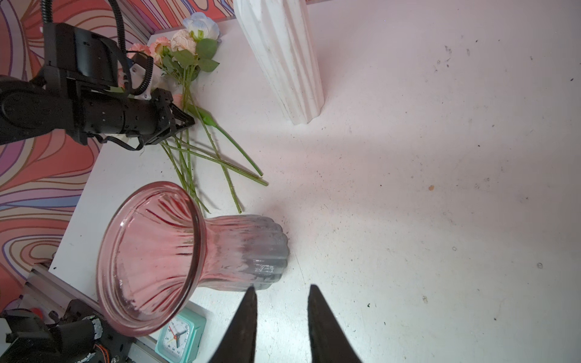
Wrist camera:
How far off are the gripper fingertips from the white vase?
A: 13.7 cm
B: 24.3 cm
=> B
